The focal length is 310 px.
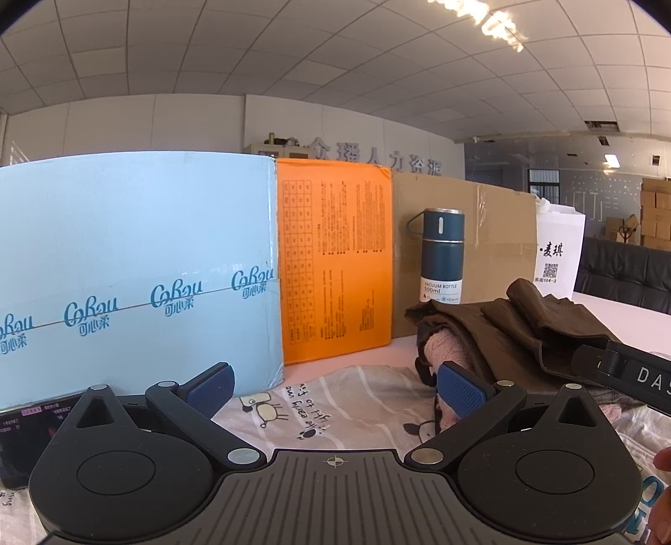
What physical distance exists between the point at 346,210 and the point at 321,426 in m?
0.285

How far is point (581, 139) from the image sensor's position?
3.624 m

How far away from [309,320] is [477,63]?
338.5 cm

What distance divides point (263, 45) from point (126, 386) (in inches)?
123.49

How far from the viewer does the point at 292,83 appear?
125.69 inches

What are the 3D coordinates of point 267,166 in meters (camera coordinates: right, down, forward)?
(-0.076, -0.133, 0.317)

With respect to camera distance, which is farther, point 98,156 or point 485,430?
point 98,156

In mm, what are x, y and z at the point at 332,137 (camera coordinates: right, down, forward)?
(-57, -2168, 4129)

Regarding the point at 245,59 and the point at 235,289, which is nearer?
the point at 235,289

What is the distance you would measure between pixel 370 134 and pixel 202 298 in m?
4.863

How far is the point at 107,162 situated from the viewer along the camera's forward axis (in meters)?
0.197

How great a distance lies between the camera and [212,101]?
3.234m

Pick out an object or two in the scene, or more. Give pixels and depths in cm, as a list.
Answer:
- cardboard box (482,235): 54.8 cm
- orange box (336,268): 43.9 cm
- light blue box (134,268): 23.4 cm
- white paper bag (558,252): 68.6 cm
- grey cartoon-print cloth (336,398): 34.2 cm
- teal vacuum bottle (443,256): 43.1 cm

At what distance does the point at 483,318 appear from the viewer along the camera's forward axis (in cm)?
28.8

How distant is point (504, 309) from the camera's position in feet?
0.917

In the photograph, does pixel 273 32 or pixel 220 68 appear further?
pixel 220 68

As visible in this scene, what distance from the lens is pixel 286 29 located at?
197.4 centimetres

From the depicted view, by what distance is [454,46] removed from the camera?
212.5cm
